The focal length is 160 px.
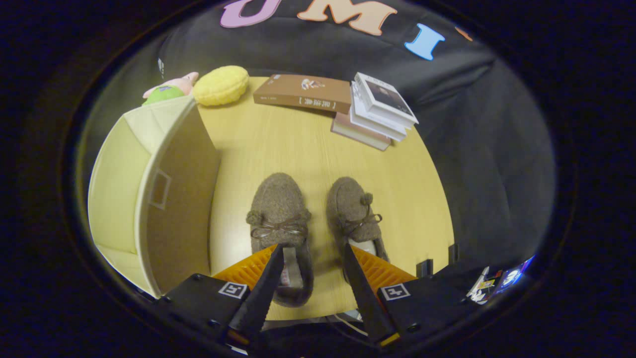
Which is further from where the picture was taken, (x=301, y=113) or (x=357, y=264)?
(x=301, y=113)

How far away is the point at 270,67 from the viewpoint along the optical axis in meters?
0.52

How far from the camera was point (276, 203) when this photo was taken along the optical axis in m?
0.20

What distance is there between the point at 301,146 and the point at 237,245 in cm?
26.3

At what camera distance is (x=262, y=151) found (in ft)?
1.04

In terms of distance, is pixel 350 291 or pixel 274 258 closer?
pixel 274 258

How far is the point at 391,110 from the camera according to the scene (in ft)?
1.19

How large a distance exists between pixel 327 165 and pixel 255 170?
5.96 inches

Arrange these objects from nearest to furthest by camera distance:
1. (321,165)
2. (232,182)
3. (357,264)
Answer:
1. (357,264)
2. (232,182)
3. (321,165)

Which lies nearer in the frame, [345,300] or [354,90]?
[345,300]

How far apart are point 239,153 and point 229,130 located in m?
0.09

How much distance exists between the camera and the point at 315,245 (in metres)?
0.26

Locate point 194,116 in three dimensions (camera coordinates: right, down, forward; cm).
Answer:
(-16.5, -10.2, 14.1)

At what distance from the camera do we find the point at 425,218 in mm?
367

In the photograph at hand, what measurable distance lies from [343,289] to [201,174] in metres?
0.32

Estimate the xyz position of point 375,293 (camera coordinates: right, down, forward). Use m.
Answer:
(0.031, 0.071, 0.070)

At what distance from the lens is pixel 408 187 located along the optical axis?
0.39 m

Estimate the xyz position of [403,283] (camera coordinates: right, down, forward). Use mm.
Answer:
(46, 63, 67)

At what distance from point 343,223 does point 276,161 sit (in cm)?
19.0

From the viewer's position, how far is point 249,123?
1.113ft

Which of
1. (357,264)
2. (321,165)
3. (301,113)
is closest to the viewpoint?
(357,264)

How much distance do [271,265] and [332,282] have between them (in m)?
0.19

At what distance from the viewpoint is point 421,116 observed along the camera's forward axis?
78.8 centimetres
